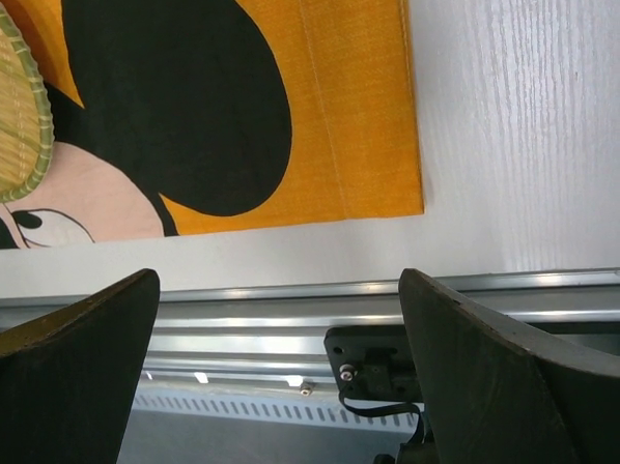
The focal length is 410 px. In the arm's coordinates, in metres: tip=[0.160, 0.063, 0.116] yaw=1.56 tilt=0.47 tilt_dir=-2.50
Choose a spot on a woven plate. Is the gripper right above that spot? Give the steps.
Woven plate: at (3, 111)
Going straight down, the gripper lands at: (332, 170)
Offset right in the image ≈ -0.225 m
Offset up in the image ≈ 0.019 m
Image right, in the arm's axes = (cos(yaw), sin(yaw)) = (cos(1.56), sin(1.56)) = (0.011, 1.000)
Image up, in the arm's axes = (-sin(yaw), cos(yaw)) = (-1.000, 0.011)
Move = offset right × image right + offset up × image up = -0.225 × (0.011, 1.000) + 0.019 × (-1.000, 0.011) = (-0.021, -0.225) m
Goal = tip + move = (0.160, 0.063) + (-0.021, -0.225) = (0.139, -0.162) m
Length of the move = √((-0.021)² + (-0.225)²) = 0.226 m
Lined up (within 0.02 m)? 0.226 ≥ 0.02, so no
